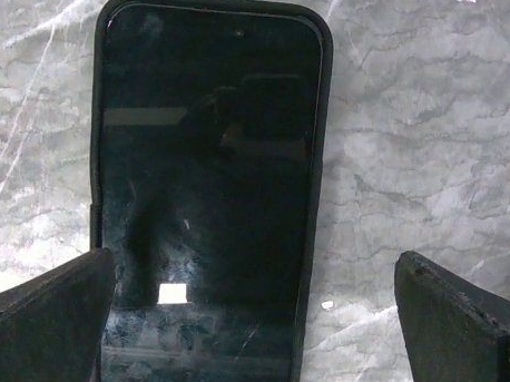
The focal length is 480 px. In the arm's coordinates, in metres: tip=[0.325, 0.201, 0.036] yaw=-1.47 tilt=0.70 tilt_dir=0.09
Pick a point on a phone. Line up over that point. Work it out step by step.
Phone: pixel (213, 65)
Going straight down, the gripper lands at: (255, 244)
Offset right in the image ≈ -0.013 m
Offset up in the image ≈ 0.060 m
Image right, in the arm's axes = (cos(yaw), sin(yaw)) = (cos(-1.47), sin(-1.47)) = (0.101, -0.995)
Image up, in the arm's axes = (-sin(yaw), cos(yaw)) = (0.995, 0.101)
Move = offset right × image right + offset up × image up = -0.013 × (0.101, -0.995) + 0.060 × (0.995, 0.101) = (0.058, 0.019) m
Target = tip + move = (0.325, 0.201) + (0.058, 0.019) = (0.383, 0.220) m
Distance to move = √(0.058² + 0.019²) = 0.061 m
Lined up to begin with (within 0.02 m)? 0.061 ≥ 0.02, so no
